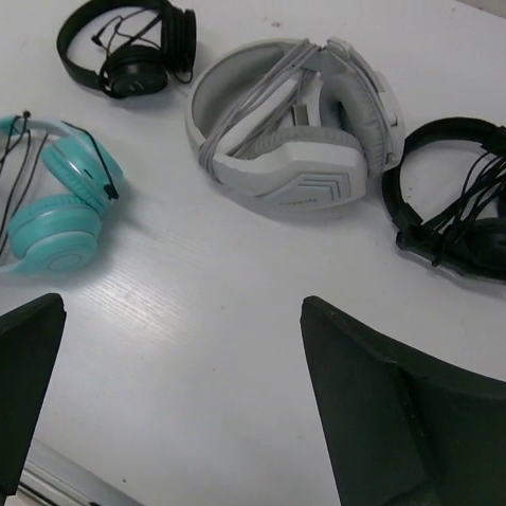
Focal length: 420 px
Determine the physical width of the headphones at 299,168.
About 20.1 cm across.
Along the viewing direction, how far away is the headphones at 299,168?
It's 37.1 cm away.
